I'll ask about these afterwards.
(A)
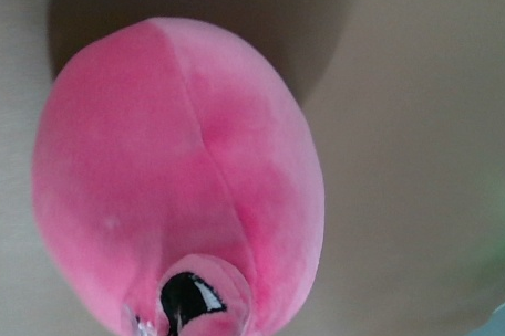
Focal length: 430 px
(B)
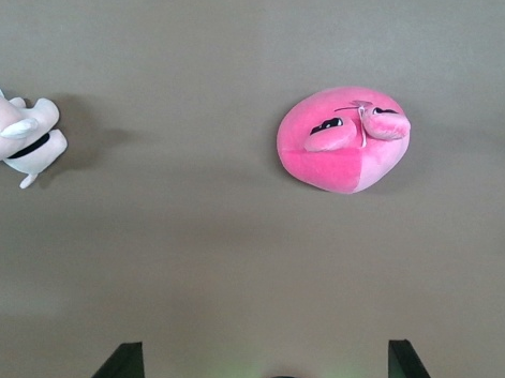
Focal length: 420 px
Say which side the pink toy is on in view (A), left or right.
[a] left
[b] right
a
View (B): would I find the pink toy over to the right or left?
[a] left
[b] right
b
